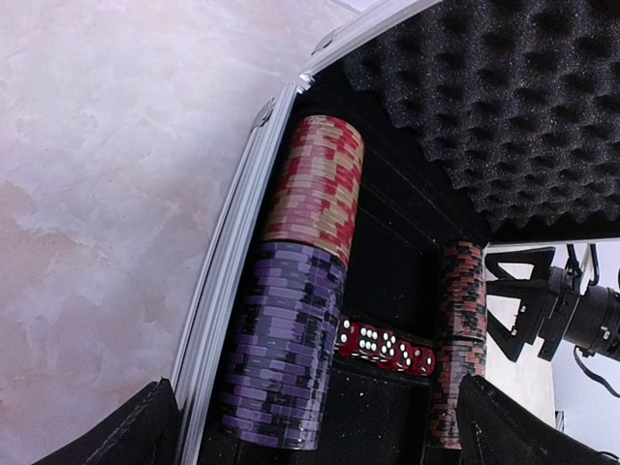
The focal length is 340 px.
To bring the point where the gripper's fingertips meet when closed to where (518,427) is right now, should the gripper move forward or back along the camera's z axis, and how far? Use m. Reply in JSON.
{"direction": "back", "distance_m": 0.035}

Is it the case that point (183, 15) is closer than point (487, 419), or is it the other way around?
point (487, 419)

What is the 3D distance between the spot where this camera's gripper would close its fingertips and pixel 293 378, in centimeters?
1.2

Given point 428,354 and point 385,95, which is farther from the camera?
point 428,354

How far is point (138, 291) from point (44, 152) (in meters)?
0.066

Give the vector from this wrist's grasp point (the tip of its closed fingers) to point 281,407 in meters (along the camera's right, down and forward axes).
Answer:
(-0.011, 0.004, 0.004)

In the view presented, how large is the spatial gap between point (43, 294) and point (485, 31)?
18.8cm

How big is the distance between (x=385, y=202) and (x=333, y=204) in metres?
0.073

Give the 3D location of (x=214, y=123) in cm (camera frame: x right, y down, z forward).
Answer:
(-4.8, -5.4, 15.9)

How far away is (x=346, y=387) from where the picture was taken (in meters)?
0.159

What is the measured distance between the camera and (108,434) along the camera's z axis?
6.1 cm

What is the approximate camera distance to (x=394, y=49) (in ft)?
0.429

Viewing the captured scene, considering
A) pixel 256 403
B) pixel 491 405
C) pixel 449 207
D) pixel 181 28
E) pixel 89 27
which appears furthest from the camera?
pixel 449 207

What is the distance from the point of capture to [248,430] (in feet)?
0.311

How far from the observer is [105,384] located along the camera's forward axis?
9.7cm

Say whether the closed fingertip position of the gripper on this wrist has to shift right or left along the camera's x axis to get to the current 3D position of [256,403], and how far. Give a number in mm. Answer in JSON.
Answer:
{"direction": "left", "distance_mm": 19}

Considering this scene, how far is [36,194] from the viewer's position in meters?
0.096

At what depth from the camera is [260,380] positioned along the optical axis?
0.331ft

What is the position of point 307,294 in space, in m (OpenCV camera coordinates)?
(-0.001, 0.021, 0.115)

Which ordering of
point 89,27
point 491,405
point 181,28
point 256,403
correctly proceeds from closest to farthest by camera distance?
1. point 491,405
2. point 256,403
3. point 89,27
4. point 181,28

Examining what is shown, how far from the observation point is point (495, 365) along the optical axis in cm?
30.9

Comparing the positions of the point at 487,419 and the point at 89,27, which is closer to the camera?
the point at 487,419

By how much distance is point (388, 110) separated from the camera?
0.164 meters

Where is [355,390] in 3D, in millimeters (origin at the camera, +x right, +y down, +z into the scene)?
(22, 80, 161)

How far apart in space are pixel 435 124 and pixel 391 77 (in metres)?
0.035

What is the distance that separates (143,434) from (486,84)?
0.179 metres

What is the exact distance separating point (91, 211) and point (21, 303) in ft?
0.143
